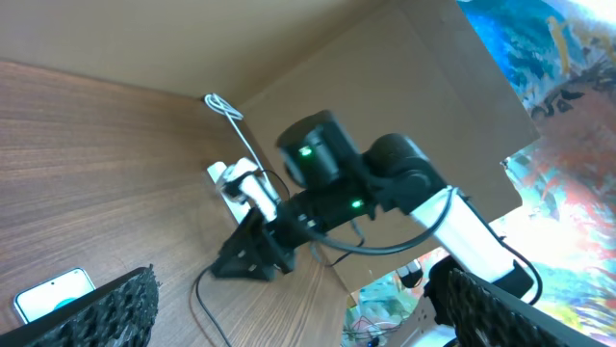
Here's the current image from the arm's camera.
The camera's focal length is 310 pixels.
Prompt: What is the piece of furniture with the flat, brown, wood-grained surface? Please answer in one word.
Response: Table

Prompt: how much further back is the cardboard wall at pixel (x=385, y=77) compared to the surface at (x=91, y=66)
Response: 47.7 centimeters

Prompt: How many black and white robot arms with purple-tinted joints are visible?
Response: One arm

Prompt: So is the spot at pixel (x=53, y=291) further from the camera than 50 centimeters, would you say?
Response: no

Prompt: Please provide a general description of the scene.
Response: A black and white robot arm with purple-tinted joints extends over a brown wood-grained surface. A white item with a teal circle lies at the lower left, and a white cable and several dark cables are visible near the arm. Plain beige and brown panels stand behind, with a multicoloured area at the right.

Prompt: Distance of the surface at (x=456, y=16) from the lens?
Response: 94.2 centimeters

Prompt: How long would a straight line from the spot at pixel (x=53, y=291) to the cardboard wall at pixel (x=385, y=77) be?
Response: 95.7 centimeters

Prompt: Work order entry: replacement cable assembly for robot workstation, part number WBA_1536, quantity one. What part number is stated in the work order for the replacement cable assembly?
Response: WBA_1536

